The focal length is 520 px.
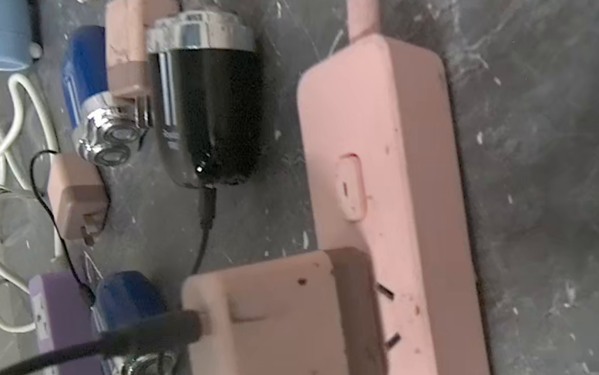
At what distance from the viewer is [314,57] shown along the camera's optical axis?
0.21 m

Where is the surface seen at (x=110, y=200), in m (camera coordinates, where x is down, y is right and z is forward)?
(0.011, -0.129, 0.414)

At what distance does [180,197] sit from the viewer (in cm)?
32.1

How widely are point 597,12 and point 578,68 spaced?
0.043 ft

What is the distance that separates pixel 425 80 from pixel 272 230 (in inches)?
4.69

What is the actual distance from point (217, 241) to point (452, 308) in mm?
172

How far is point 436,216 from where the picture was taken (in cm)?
14.4

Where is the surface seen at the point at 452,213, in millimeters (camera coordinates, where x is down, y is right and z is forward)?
(7, 45, 148)

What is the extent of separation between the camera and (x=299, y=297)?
5.42 inches

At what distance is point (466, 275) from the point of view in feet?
0.48

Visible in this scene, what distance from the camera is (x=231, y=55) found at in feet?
0.76

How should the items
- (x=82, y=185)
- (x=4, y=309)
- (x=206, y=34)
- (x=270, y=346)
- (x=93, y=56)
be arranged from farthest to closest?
(x=4, y=309), (x=82, y=185), (x=93, y=56), (x=206, y=34), (x=270, y=346)

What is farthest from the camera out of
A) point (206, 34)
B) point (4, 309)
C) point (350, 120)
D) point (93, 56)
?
point (4, 309)

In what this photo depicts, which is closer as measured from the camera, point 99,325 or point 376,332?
point 376,332

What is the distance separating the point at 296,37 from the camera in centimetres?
22.4

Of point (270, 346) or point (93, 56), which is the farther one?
point (93, 56)

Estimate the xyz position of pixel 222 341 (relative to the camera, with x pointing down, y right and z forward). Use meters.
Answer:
(0.035, -0.017, 0.129)

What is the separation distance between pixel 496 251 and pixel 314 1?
4.69 inches

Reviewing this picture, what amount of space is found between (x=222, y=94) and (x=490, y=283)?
0.14 m

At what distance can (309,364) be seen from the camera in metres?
0.14

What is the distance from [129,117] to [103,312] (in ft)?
0.36

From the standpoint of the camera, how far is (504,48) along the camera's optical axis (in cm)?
14.3

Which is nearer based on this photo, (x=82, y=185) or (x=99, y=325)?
(x=99, y=325)
